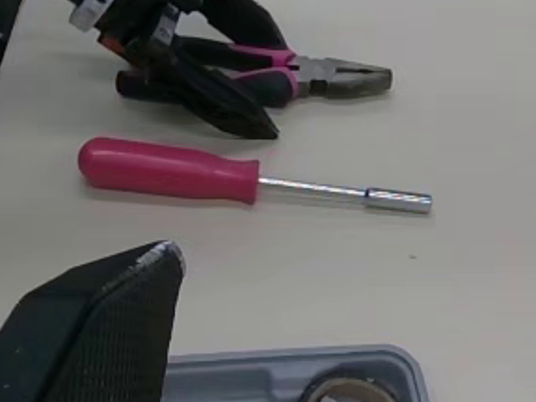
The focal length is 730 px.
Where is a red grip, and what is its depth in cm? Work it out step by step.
Location: (129, 166)
Edges: (78, 160), (257, 180)
Apparent span = √((257 - 78)² + (180 - 160)²) = 180 px
Real span ≈ 8.4 cm
Distance from the camera = focal length · real span / apparent span = 730 · 8.4 / 180 = 34.1 cm
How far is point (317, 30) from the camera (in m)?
0.47
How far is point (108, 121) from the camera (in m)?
0.39
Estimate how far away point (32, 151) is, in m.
0.37
